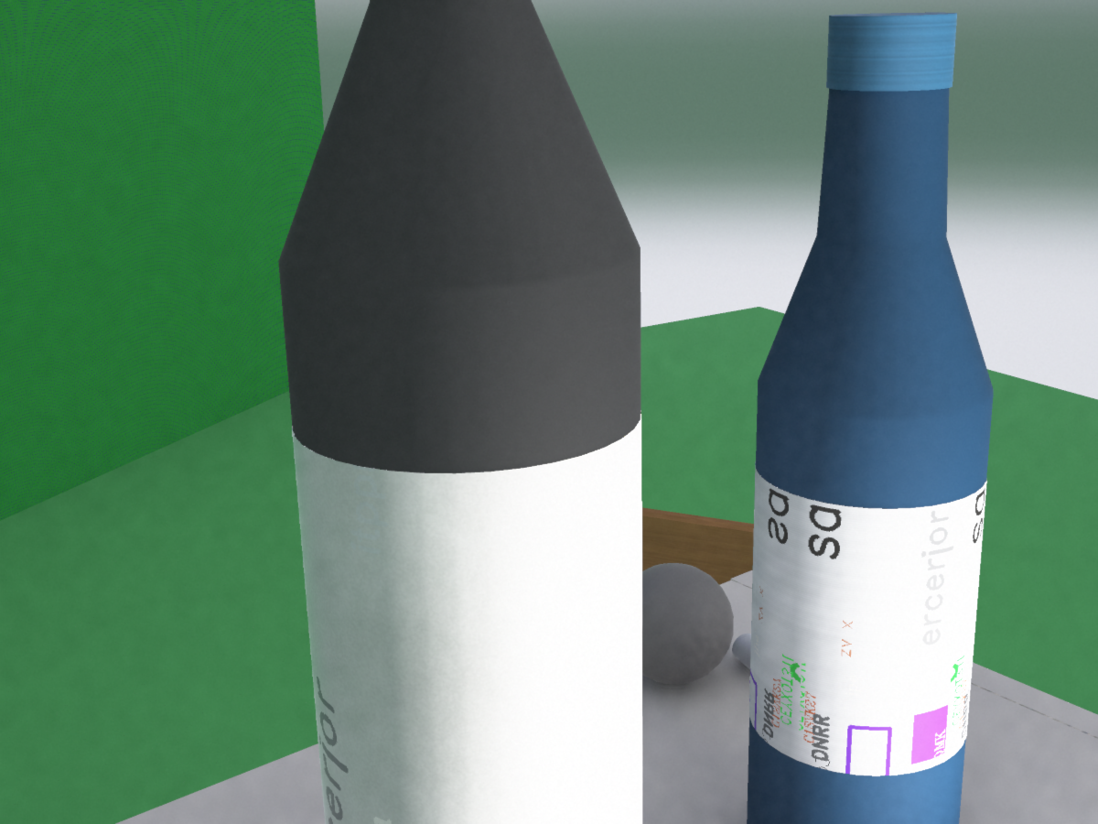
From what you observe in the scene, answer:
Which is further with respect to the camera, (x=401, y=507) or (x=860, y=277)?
(x=860, y=277)

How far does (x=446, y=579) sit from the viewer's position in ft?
0.870

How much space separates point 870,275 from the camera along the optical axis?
325mm

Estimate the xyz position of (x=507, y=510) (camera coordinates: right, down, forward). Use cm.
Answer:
(-0.8, 1.9, 26.2)

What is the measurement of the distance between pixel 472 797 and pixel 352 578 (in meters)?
0.053

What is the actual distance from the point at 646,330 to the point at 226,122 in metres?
2.261

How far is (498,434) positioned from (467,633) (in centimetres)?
4.2

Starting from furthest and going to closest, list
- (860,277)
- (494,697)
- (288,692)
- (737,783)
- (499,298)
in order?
(288,692)
(737,783)
(860,277)
(494,697)
(499,298)

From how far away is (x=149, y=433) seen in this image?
15.621 ft

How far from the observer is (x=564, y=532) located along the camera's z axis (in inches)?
10.57

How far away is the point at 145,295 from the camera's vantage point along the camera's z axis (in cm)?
466.4

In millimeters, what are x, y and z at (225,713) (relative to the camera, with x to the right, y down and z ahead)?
(-729, 679, 3022)

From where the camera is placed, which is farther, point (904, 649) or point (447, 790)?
point (904, 649)

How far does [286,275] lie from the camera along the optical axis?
0.878ft

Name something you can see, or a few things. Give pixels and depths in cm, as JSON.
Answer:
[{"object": "bottle", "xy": [870, 463], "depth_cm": 32.7}]

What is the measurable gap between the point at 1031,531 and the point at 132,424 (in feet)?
9.767

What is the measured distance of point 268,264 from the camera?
527.9cm

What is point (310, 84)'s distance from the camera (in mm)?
5403
